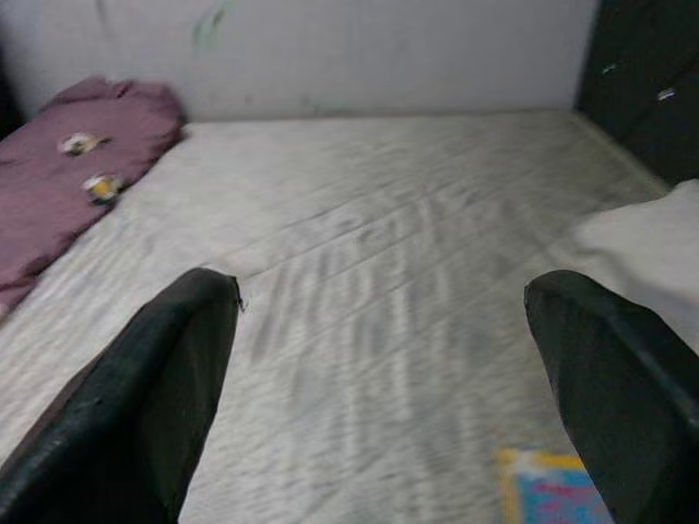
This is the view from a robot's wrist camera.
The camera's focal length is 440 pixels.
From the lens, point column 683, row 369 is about 2.5 inches away.
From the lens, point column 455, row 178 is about 40.5 inches away.
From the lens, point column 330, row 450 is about 19.8 inches away.
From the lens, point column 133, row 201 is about 41.0 inches away.
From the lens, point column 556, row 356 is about 3.6 inches away.
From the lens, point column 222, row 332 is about 3.6 inches away.
